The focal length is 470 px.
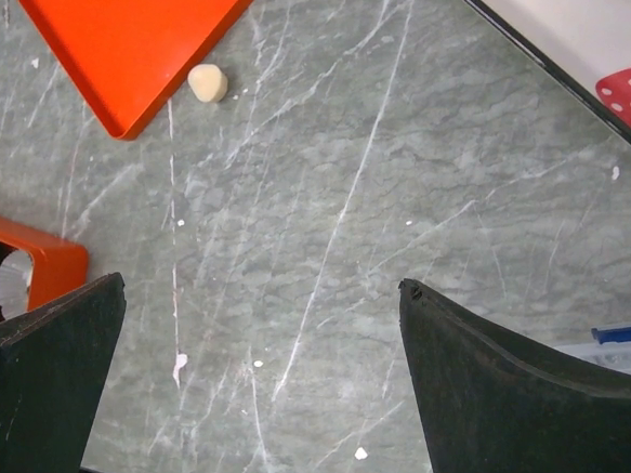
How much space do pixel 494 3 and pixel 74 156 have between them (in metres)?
0.403

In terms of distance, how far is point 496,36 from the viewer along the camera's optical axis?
32.5 cm

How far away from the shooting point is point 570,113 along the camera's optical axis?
0.312 metres

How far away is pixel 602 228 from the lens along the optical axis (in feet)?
1.014

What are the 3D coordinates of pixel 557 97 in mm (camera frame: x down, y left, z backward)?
(-90, -156, -314)

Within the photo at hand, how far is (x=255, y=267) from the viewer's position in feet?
1.296

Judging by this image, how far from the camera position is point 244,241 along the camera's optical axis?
0.398m

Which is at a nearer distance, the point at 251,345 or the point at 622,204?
the point at 622,204

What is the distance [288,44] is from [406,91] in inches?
4.15

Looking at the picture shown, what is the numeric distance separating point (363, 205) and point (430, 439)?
0.251 m

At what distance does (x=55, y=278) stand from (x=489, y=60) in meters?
0.413

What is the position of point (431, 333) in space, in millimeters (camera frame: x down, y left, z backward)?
(24, -29, -120)

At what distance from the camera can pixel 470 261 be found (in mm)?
337

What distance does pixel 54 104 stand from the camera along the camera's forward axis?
471 mm

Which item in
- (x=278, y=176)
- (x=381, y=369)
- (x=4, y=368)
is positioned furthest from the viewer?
(x=278, y=176)

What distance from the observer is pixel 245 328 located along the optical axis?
401 millimetres

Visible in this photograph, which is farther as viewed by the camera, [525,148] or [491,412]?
[525,148]

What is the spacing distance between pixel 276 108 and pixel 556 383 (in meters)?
0.343

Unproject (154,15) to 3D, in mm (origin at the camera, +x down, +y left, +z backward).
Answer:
(-206, 151, -421)

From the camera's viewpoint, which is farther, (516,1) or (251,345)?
(251,345)

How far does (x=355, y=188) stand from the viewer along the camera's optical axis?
363mm

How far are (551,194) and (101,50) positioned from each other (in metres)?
0.419

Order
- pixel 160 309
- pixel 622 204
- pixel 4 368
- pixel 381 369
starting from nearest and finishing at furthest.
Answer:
pixel 4 368
pixel 622 204
pixel 381 369
pixel 160 309
